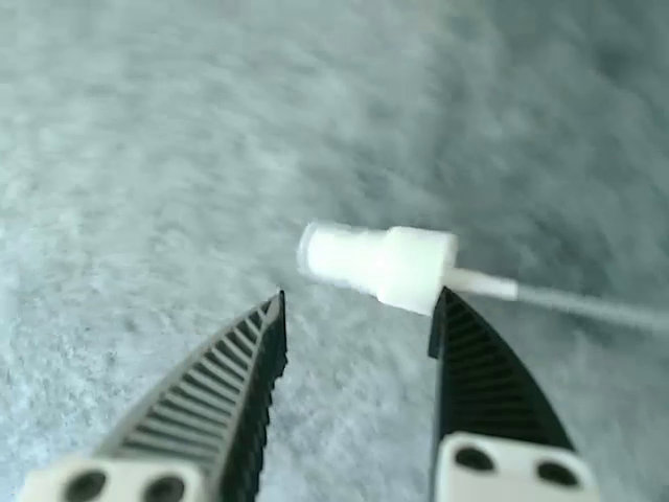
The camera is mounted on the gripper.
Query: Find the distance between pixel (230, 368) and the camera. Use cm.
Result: about 10.1 centimetres
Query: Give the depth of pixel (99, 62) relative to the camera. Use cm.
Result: about 17.1 centimetres
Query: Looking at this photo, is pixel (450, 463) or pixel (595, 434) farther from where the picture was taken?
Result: pixel (595, 434)
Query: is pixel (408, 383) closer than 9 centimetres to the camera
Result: no
